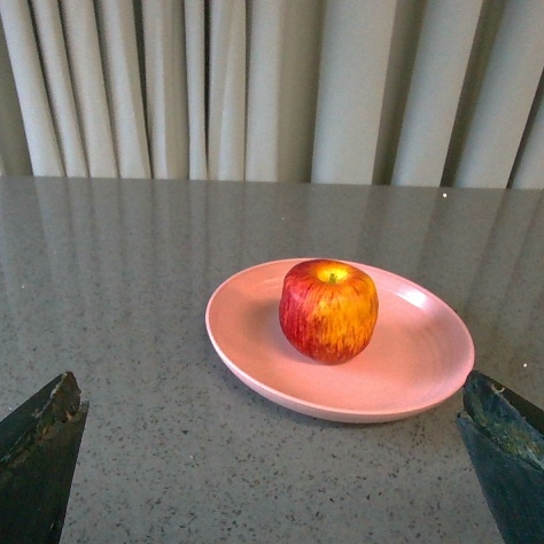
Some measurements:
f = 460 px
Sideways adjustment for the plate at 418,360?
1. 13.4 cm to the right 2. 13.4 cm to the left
1

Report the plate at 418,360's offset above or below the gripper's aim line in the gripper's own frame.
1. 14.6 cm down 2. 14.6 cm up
1

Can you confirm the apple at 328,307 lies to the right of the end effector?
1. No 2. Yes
2

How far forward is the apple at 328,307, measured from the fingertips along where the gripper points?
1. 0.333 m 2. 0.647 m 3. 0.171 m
3

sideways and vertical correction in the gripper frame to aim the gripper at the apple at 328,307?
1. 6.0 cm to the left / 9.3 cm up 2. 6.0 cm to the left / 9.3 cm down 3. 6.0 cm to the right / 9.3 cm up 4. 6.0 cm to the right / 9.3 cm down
4

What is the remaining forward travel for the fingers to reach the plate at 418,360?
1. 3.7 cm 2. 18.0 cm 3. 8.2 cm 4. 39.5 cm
2

